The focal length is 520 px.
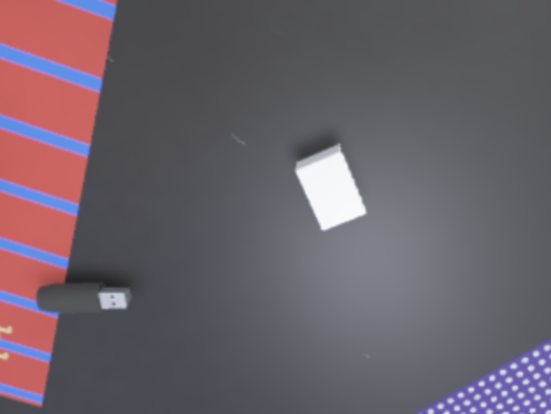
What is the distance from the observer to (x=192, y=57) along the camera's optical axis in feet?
0.690

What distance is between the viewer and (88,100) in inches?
8.59

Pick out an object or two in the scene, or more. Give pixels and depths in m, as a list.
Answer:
- plug (81, 297): 0.235 m
- block (330, 186): 0.210 m

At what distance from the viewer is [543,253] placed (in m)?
0.228

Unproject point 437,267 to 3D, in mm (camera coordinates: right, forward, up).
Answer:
(74, 233, -28)

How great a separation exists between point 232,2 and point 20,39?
8.6 cm

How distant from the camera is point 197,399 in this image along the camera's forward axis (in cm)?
26.6

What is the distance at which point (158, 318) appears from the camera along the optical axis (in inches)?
9.89

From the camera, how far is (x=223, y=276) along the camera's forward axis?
0.241 m

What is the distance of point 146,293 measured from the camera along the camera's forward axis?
0.247m

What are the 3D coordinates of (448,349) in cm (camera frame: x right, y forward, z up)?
(8.4, 24.7, -7.0)

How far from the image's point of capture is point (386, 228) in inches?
9.01
